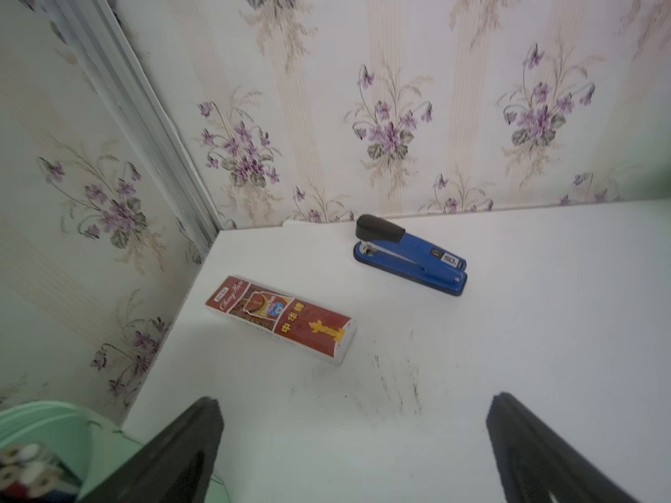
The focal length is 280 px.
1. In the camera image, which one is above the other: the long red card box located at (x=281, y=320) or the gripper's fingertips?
The long red card box located at (x=281, y=320) appears above the gripper's fingertips in the camera image.
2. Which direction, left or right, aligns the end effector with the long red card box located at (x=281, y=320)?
Left, judging by the image.
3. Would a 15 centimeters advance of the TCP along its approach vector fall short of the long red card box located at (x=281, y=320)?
Yes.
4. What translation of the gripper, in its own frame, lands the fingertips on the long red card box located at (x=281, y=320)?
It's 8.8 centimeters left, 13.3 centimeters down and 19.8 centimeters forward.
